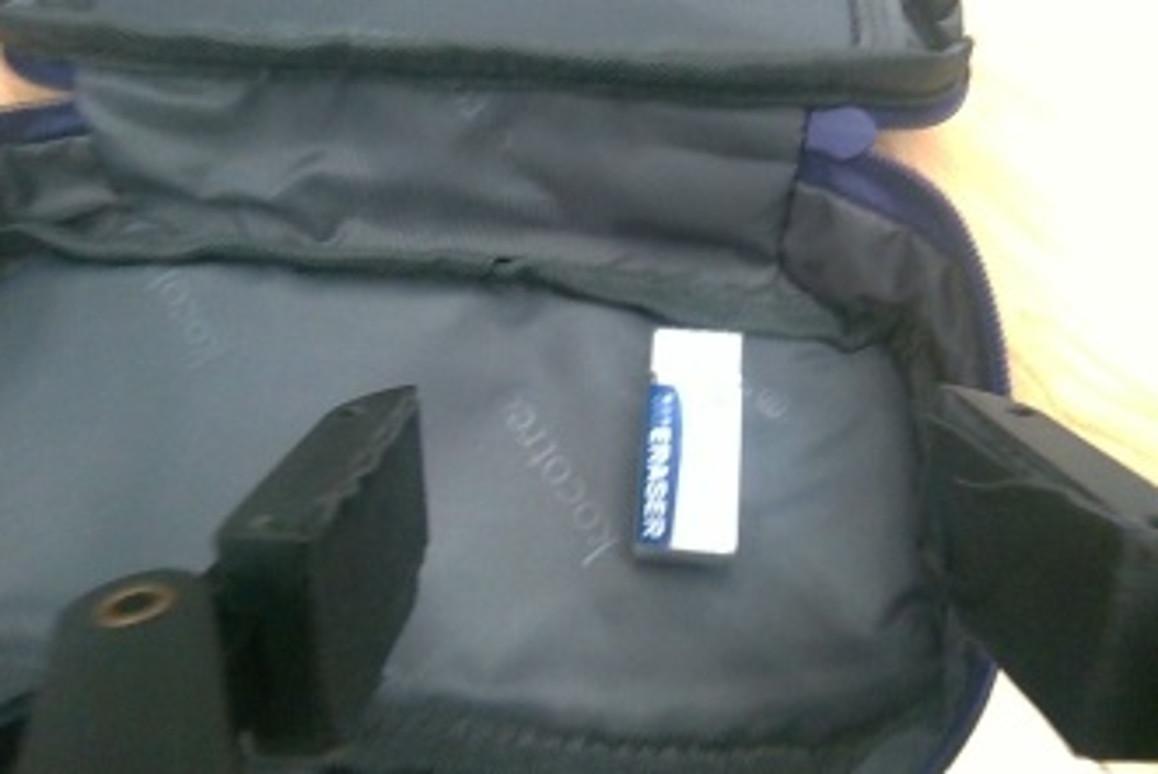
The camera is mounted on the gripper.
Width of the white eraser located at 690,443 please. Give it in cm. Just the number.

1.7

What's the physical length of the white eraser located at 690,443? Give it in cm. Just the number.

4.3

